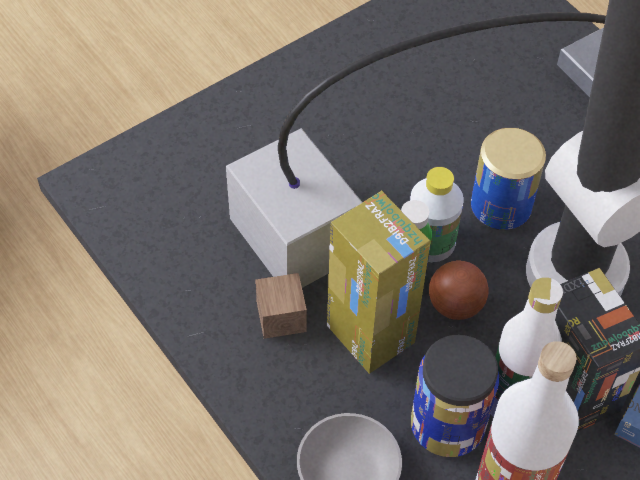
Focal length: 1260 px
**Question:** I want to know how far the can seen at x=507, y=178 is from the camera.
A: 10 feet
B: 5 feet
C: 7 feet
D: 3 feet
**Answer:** B: 5 feet

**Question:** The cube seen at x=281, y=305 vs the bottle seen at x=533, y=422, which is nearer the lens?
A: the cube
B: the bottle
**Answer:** B: the bottle

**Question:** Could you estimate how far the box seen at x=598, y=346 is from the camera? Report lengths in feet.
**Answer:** 4 feet.

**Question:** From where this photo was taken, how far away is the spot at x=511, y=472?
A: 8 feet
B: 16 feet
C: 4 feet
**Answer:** C: 4 feet

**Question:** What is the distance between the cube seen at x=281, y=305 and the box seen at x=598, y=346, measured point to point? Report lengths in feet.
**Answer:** 1 foot.

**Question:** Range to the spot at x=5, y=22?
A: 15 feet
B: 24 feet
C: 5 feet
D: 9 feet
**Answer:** D: 9 feet

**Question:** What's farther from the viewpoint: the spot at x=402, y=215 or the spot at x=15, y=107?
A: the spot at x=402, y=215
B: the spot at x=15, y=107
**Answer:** B: the spot at x=15, y=107

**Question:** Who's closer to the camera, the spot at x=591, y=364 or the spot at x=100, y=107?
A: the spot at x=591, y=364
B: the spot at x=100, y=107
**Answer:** A: the spot at x=591, y=364

